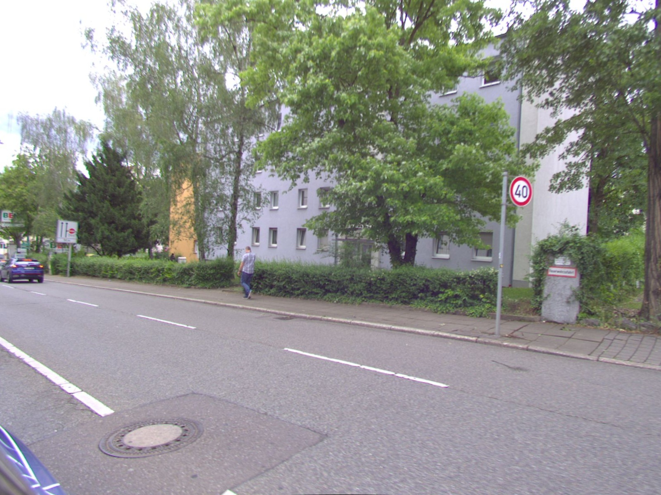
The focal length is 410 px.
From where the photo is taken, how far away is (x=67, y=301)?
14131 mm

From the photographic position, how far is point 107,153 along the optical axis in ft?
106

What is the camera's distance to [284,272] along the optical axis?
1475cm

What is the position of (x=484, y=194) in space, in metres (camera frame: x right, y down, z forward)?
(5.43, -1.79, 14.28)

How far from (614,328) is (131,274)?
2417 centimetres

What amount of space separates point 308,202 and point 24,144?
30259 millimetres

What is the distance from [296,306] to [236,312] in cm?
188

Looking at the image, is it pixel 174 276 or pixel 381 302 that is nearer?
pixel 381 302

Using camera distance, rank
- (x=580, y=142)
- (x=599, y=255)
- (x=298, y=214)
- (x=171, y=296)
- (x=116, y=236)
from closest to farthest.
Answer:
(x=599, y=255), (x=580, y=142), (x=171, y=296), (x=298, y=214), (x=116, y=236)

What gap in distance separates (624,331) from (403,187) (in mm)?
5902

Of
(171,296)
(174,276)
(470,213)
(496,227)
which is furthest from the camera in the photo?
(174,276)

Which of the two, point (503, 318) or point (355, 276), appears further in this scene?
point (355, 276)

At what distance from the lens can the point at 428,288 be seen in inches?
446

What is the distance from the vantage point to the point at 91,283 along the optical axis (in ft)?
81.1

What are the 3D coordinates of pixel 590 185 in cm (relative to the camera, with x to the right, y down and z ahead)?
(659, -154, 1023)

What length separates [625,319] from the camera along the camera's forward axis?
869 cm

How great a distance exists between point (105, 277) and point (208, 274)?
40.6 feet

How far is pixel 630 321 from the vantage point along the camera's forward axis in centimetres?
806

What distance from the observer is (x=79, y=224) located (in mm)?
31967

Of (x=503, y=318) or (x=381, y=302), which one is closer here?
(x=503, y=318)

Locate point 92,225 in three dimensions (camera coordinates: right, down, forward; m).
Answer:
(-18.05, -1.67, 31.96)

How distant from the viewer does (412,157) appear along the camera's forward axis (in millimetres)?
12580

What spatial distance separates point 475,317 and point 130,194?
1199 inches
